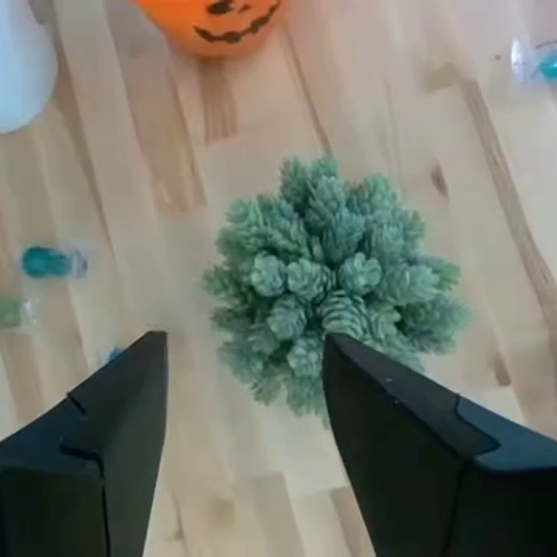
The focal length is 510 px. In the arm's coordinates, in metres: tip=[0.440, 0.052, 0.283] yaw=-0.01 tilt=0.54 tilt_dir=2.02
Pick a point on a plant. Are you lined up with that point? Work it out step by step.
Plant: at (339, 279)
Going straight down, the gripper lands at: (322, 344)
Error right in the picture ≈ 0.015 m
Error up in the picture ≈ 0.035 m
Picture right, in the arm's axes = (cos(yaw), sin(yaw)) = (cos(-0.01), sin(-0.01)) = (1.000, -0.010)
Picture up, in the arm's axes = (-sin(yaw), cos(yaw)) = (0.010, 1.000)
Move = error right · picture right + error up · picture up = 0.015 · (1.000, -0.010) + 0.035 · (0.010, 1.000) = (0.015, 0.035) m
Goal = tip + move = (0.440, 0.052) + (0.015, 0.035) = (0.455, 0.087) m
Length of the move = √(0.015² + 0.035²) = 0.038 m
Lined up (within 0.02 m)? 0.038 ≥ 0.02, so no
